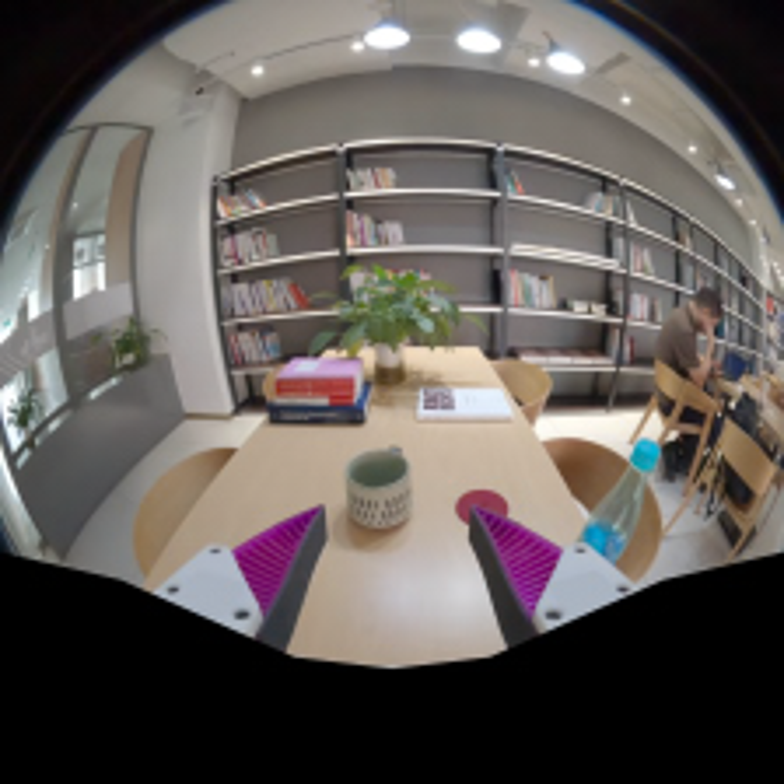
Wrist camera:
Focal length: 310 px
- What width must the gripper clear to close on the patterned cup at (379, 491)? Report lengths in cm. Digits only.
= 8.6
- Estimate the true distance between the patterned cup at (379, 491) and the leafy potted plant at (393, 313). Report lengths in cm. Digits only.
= 51.1
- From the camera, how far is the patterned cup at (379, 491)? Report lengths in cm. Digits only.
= 38.9
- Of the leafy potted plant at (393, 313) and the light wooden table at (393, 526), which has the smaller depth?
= light wooden table
